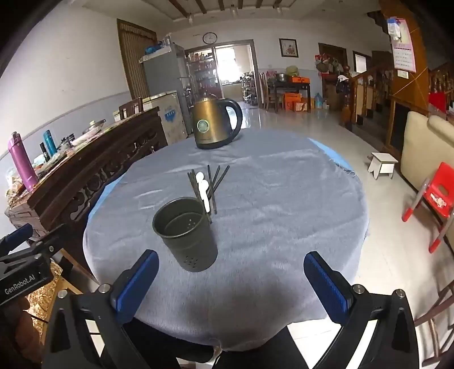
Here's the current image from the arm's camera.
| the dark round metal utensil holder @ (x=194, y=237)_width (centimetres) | 7 |
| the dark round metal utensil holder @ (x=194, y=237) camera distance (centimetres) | 22 |
